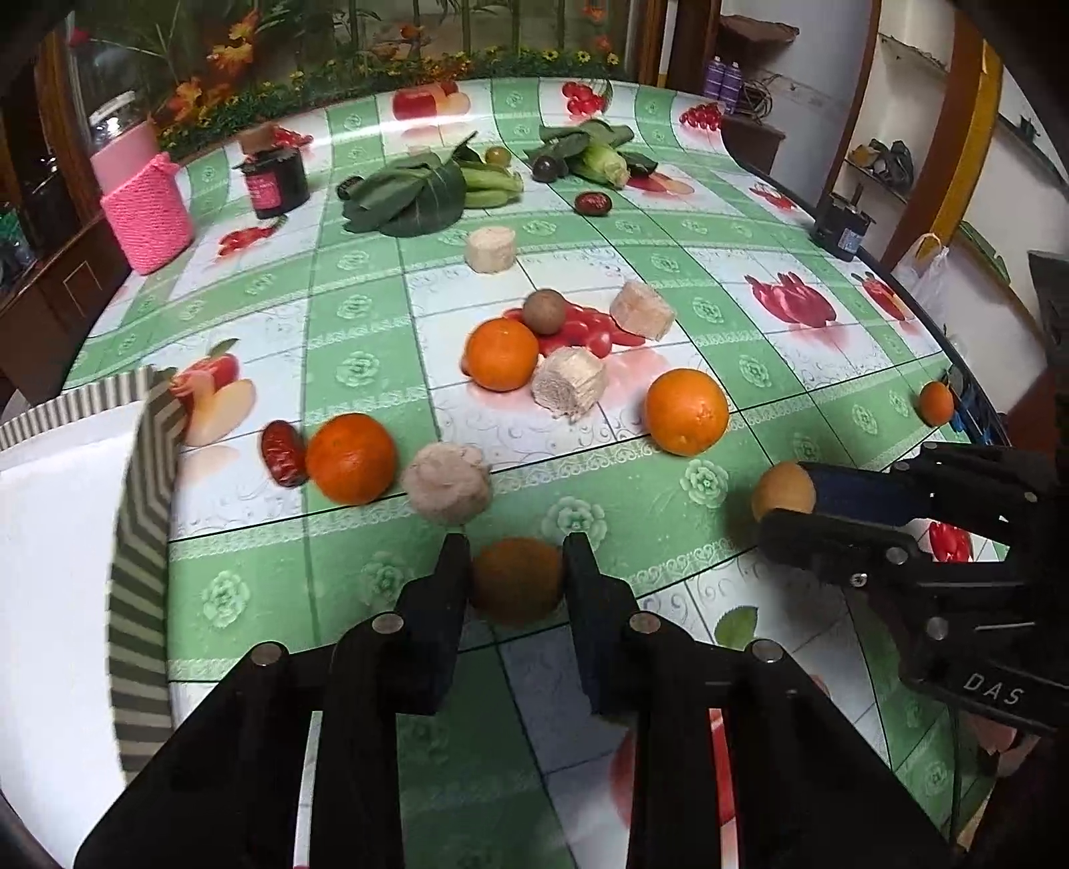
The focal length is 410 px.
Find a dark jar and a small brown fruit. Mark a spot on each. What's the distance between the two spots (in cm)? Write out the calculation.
Dark jar: at (274, 181), depth ≈ 25.8 cm
Small brown fruit: at (543, 311), depth ≈ 17.9 cm
Difference across the image ≈ 27.4 cm
Depth difference = 25.8 − 17.9 = 7.9 cm
Straight-line distance = √(difference across the image² + depth difference²) = √(27.4² + 7.9²) = 28.5 cm
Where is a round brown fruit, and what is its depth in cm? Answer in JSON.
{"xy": [516, 580], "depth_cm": 10.1}
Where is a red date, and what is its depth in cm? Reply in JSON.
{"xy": [282, 453], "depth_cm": 13.7}
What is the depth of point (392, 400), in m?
0.170
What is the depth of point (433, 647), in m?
0.075
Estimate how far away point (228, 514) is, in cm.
13.6
